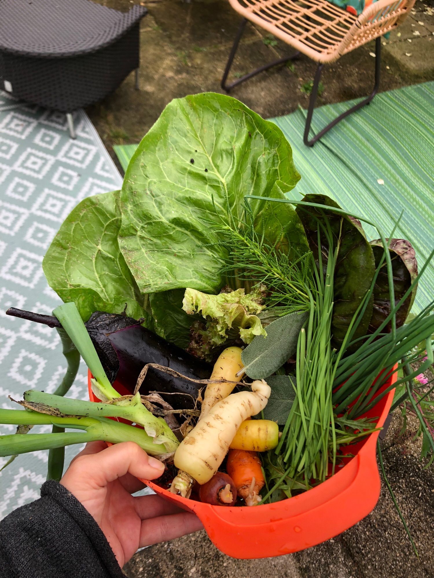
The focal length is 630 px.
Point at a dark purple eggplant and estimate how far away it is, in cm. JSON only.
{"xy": [134, 354], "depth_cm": 49.1}
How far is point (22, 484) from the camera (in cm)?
64.6
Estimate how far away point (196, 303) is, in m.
0.486
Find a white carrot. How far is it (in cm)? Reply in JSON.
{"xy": [218, 431], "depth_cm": 44.3}
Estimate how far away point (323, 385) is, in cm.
46.2
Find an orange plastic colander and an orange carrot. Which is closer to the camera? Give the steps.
Orange plastic colander: pixel (296, 510), depth ≈ 40.9 cm
Orange carrot: pixel (246, 474), depth ≈ 46.1 cm
Depths: 40.9 < 46.1
Closer to the camera: orange plastic colander
